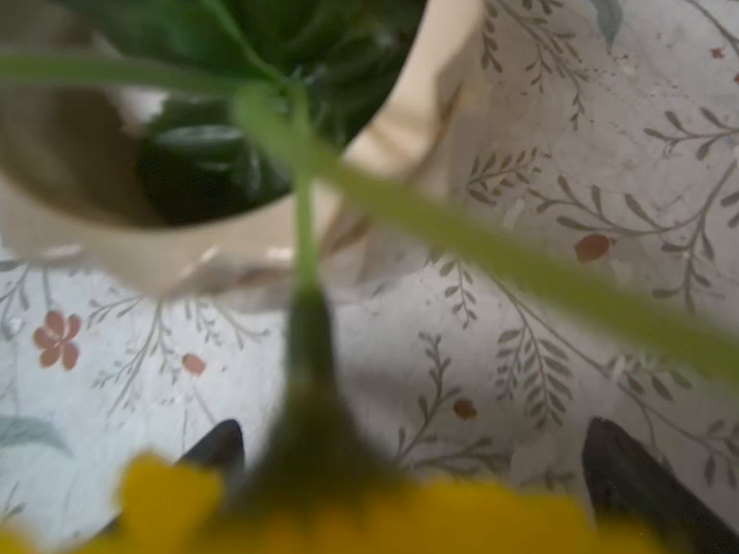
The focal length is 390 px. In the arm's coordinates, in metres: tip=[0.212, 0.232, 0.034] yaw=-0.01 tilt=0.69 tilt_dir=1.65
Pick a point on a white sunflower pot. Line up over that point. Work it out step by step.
White sunflower pot: pixel (18, 170)
Spot straight below the gripper: (427, 419)
Offset right in the picture ≈ -0.067 m
Offset up in the picture ≈ 0.051 m
Picture right, in the arm's axes = (cos(yaw), sin(yaw)) = (cos(-0.01), sin(-0.01)) = (1.000, -0.010)
Picture up, in the arm's axes = (-sin(yaw), cos(yaw)) = (0.010, 1.000)
Move = offset right × picture right + offset up × picture up = -0.067 × (1.000, -0.010) + 0.051 × (0.010, 1.000) = (-0.066, 0.052) m
New position = tip + move = (0.212, 0.232) + (-0.066, 0.052) = (0.146, 0.284) m
Distance to move = √((-0.066)² + 0.052²) = 0.084 m
Lined up already (within 0.02 m)? 0.084 ≥ 0.02, so no
